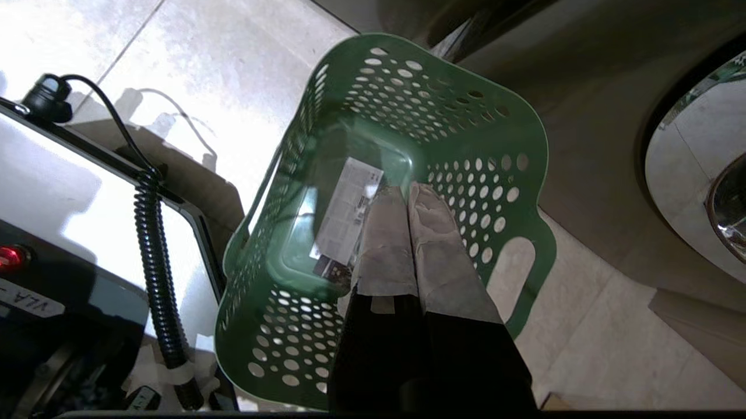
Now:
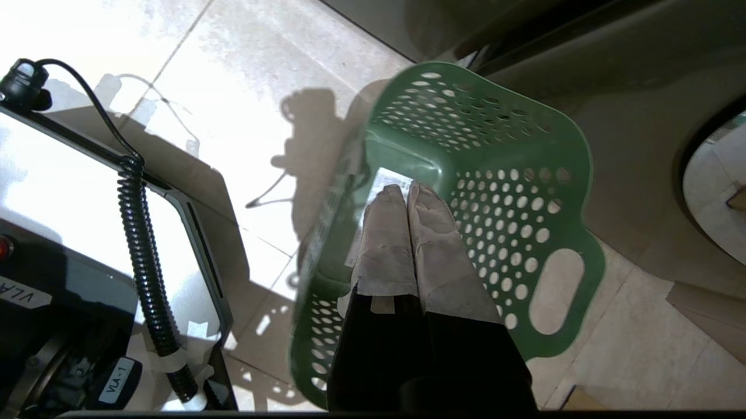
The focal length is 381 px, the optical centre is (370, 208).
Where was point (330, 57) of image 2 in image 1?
[300, 43]
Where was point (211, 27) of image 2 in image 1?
[177, 7]
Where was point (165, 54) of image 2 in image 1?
[128, 34]
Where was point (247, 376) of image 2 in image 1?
hidden
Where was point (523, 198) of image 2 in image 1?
[485, 187]
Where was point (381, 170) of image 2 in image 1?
[350, 160]
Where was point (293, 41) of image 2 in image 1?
[262, 25]
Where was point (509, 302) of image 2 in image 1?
hidden
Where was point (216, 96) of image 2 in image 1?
[180, 78]
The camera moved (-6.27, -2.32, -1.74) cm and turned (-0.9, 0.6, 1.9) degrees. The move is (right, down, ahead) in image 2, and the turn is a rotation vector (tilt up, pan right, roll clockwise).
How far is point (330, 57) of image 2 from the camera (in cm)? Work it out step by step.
Same point in image 1: (300, 43)
Lens distortion: small
Corrected for the turn = (300, 43) rotated by (0.9, -0.6, -1.9) degrees = (290, 38)
Shift in x = 290 - 330 = -40 px
Pixels from centre = 290 - 370 = -80 px
Depth = (focal length * move right - pixels from centre * move ahead) / shift = (381 * (-6.27) - (-80) * (-1.74)) / (-40) = (-2388.87 - 139.2) / (-40) = -2528.07 / (-40) = 63.2 cm
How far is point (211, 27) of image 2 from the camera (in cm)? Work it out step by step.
Same point in image 1: (177, 7)
Lens distortion: small
Corrected for the turn = (177, 7) rotated by (0.9, -0.6, -1.9) degrees = (164, 5)
Shift in x = 164 - 211 = -47 px
Pixels from centre = 164 - 370 = -206 px
Depth = (focal length * move right - pixels from centre * move ahead) / shift = (381 * (-6.27) - (-206) * (-1.74)) / (-47) = (-2388.87 - 358.44) / (-47) = -2747.31 / (-47) = 58.5 cm
